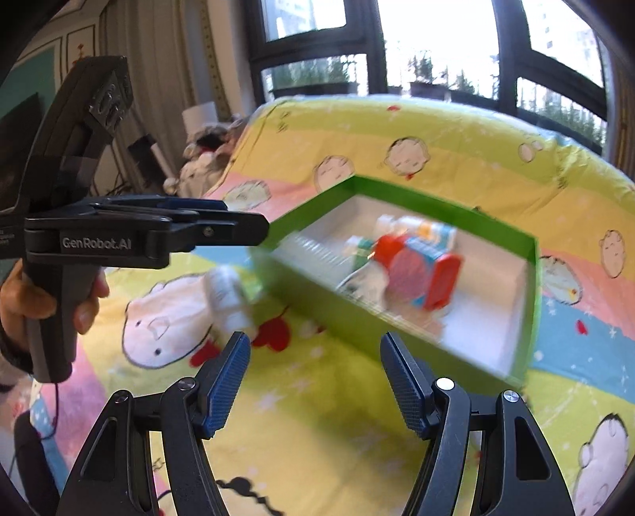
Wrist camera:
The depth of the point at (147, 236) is 0.07 m.
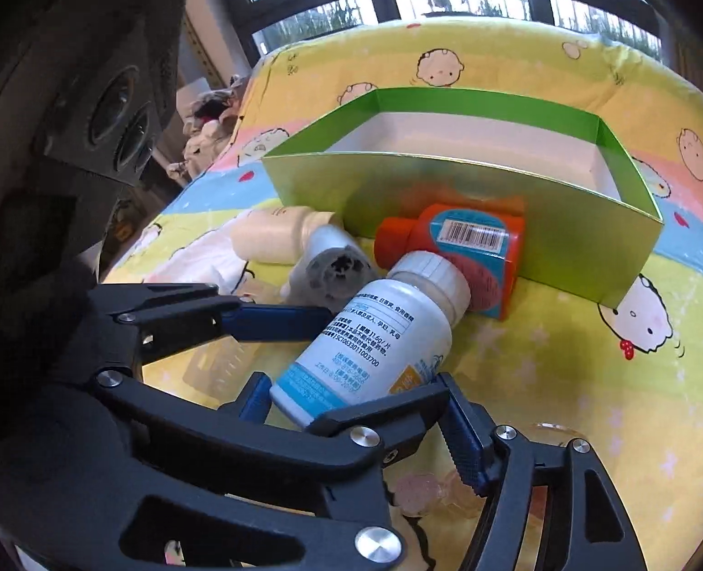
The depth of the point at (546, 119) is 0.21 m.
